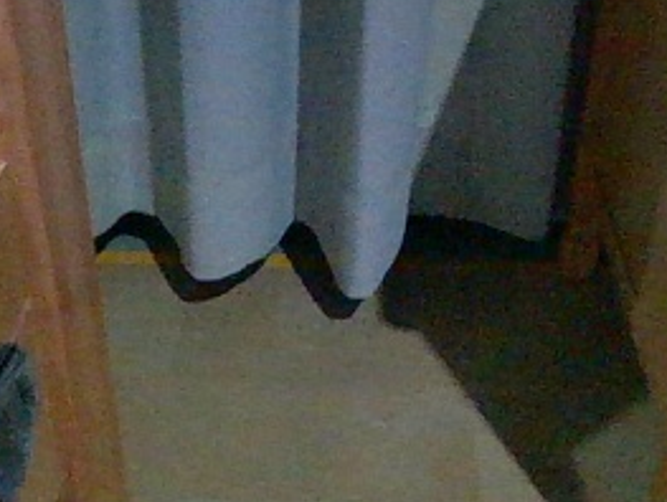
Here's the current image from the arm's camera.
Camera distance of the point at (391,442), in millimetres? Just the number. 802
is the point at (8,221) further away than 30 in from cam No.
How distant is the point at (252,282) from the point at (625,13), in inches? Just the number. 16.6
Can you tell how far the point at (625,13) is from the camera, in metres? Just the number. 0.733
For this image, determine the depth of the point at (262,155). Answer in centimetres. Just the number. 84.1
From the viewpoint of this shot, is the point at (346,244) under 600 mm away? No.
